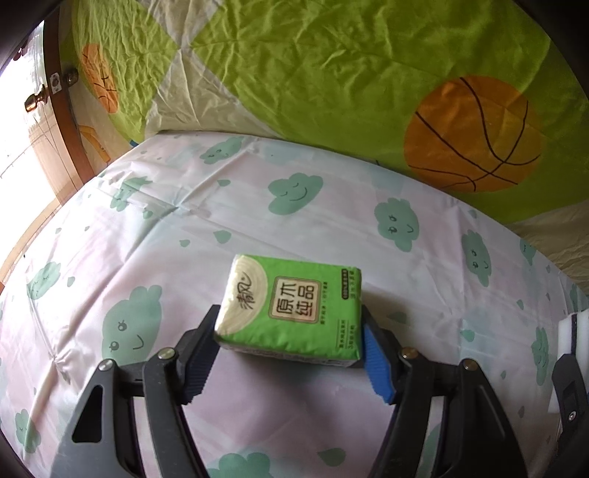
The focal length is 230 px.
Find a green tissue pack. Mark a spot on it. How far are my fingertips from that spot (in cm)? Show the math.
Where the fingertips would meet: at (287, 309), depth ≈ 13.1 cm
Green tissue pack: at (281, 307), depth ≈ 9.9 cm
Ahead = object depth - fingertip depth = 9.9 - 13.1 = -3.2 cm
Right of the fingertips ≈ -0.3 cm
Down from the fingertips ≈ -0.9 cm
Total distance = √(ahead² + right² + down²) = √((-3.2)² + (-0.3)² + (-0.9)²) = 3.3 cm
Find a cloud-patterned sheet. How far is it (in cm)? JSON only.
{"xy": [131, 263], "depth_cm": 14.2}
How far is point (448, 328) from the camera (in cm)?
11.9
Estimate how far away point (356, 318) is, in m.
0.097
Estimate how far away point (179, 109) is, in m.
0.238
